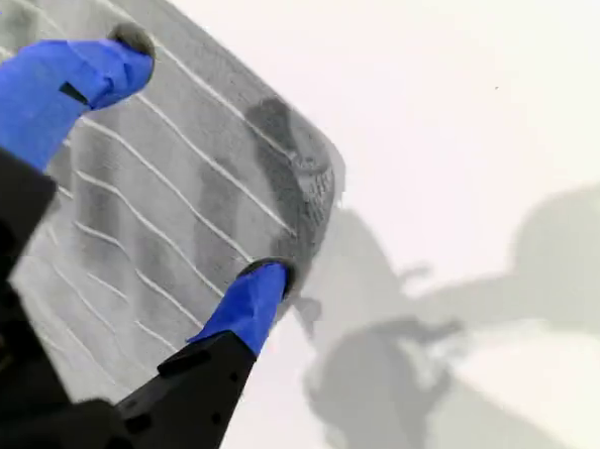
[request] Where along the depth axis is the spot at [595, 24], counting from the camera in centimeters? Return JSON.
[reply] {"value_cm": 12.3}
[request] Compute the depth of the spot at [476, 434] in camera coordinates. Answer in centimeters. Return JSON.
[reply] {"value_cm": 16.3}
[request] Give the depth of the spot at [445, 404] relative to the camera. Answer in centimeters. Return JSON.
[reply] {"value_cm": 16.7}
[request] What distance is the spot at [395, 394] from the camera at in centimeters? Return JSON.
[reply] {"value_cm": 17.5}
[request] If I drew a straight line from the spot at [445, 404] to the spot at [538, 215], how long would it be in centimeters? Return JSON.
[reply] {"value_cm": 7.6}
[request] How far does the camera sit from the spot at [425, 154] in centimeters? Return JSON.
[reply] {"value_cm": 15.3}
